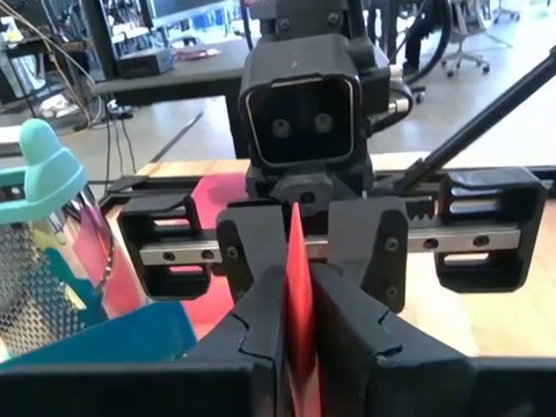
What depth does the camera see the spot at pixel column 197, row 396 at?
Close to 3.5 cm.

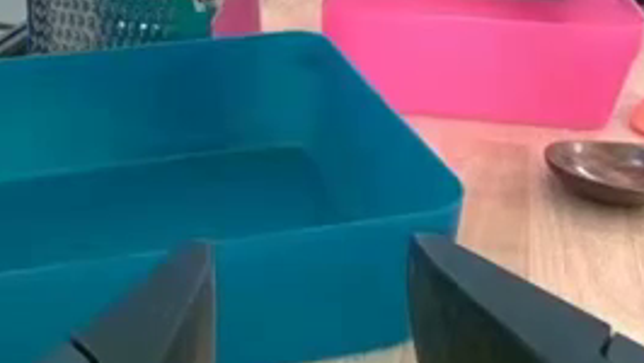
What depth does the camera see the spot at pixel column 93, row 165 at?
Close to 42.1 cm.

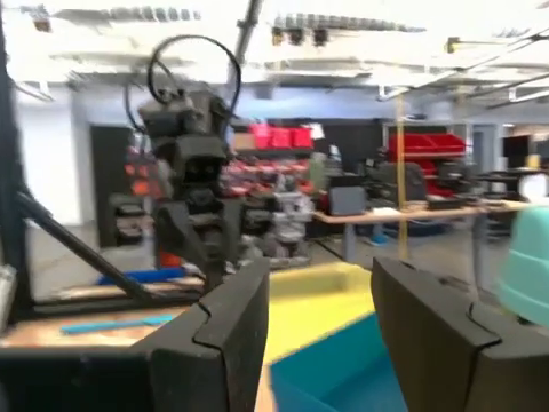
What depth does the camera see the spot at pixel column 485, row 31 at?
Close to 404.5 cm.

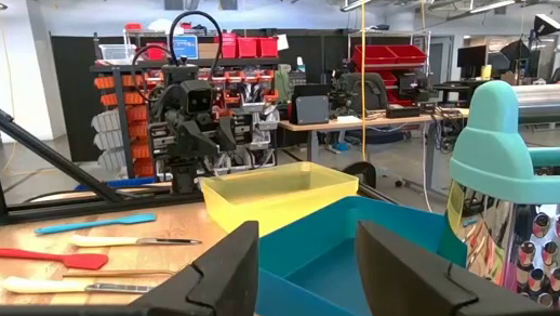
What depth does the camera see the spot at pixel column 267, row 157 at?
Close to 236.1 cm.

